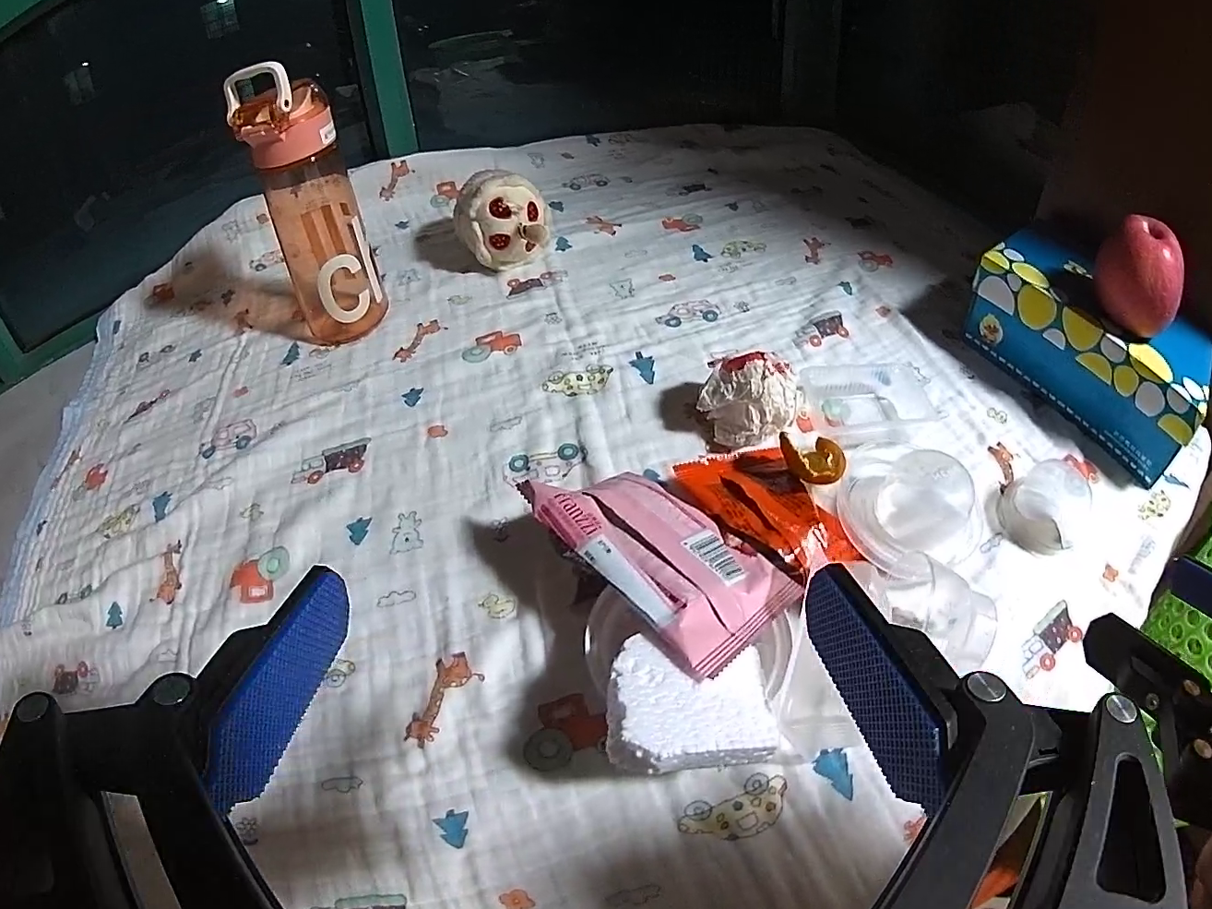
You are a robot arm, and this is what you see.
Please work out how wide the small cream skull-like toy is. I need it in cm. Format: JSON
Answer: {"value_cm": 7.7}
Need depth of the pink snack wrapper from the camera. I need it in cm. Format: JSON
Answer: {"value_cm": 22.5}
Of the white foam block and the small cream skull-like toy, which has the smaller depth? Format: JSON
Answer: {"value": "white foam block"}
